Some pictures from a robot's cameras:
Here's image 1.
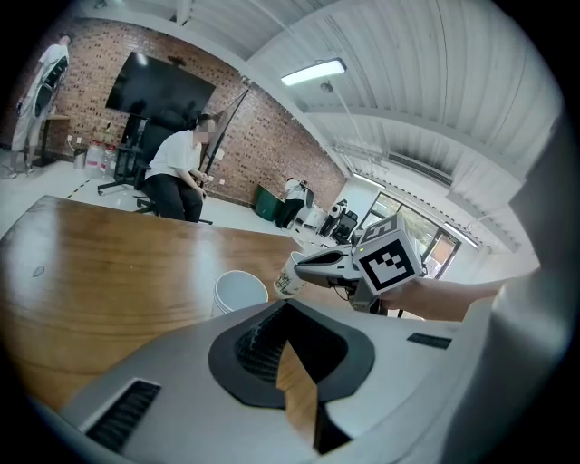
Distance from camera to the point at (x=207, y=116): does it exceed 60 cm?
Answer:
yes
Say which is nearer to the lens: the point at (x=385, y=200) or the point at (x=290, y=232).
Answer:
When the point at (x=385, y=200) and the point at (x=290, y=232) are compared by distance to the camera, the closer is the point at (x=290, y=232).
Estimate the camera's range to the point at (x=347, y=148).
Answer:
The estimated depth of the point at (x=347, y=148) from the camera is 345 cm.
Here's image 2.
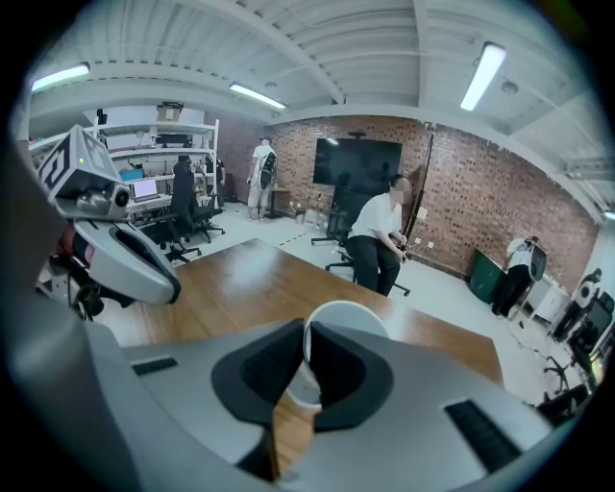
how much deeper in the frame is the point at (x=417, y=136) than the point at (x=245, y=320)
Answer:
How much farther the point at (x=417, y=136) is than the point at (x=245, y=320) from the camera: 144 cm.
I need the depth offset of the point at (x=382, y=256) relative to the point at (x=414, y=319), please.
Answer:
The depth of the point at (x=382, y=256) minus the depth of the point at (x=414, y=319) comes out to 90 cm.
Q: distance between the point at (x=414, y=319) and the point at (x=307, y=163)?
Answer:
Measured point to point, the point at (x=414, y=319) and the point at (x=307, y=163) are 337 cm apart.
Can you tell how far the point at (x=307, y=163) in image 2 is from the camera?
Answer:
The point at (x=307, y=163) in image 2 lies at roughly 302 cm from the camera.
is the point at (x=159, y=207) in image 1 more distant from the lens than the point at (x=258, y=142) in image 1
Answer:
no
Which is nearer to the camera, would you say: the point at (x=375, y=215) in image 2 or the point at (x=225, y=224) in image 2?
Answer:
Of the point at (x=225, y=224) in image 2 and the point at (x=375, y=215) in image 2, the one nearer the lens is the point at (x=375, y=215) in image 2.
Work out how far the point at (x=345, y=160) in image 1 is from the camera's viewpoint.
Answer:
The camera is separated from the point at (x=345, y=160) in image 1 by 423 cm.
